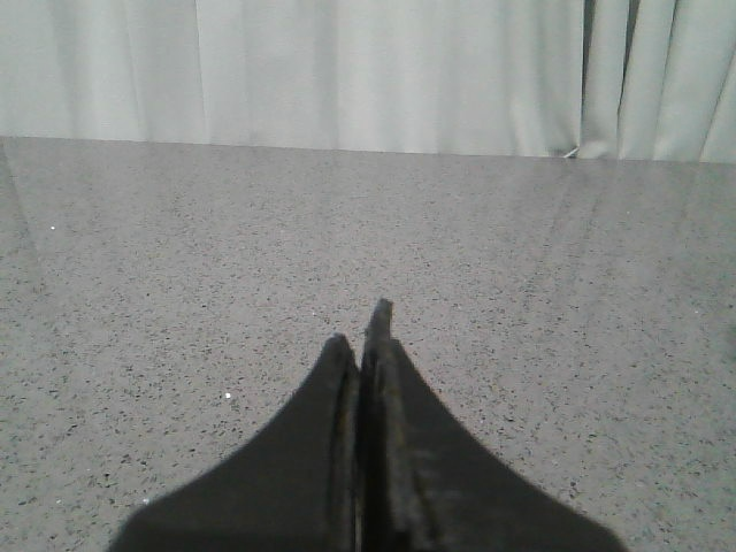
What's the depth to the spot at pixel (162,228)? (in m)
0.557 meters.

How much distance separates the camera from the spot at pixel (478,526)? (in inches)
2.3 inches.

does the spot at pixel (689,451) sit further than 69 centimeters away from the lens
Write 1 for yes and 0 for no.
0

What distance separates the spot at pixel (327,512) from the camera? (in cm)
6.1 centimeters.

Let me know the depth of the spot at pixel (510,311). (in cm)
44.6 centimeters.

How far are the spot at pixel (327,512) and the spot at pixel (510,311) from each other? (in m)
0.403 meters.

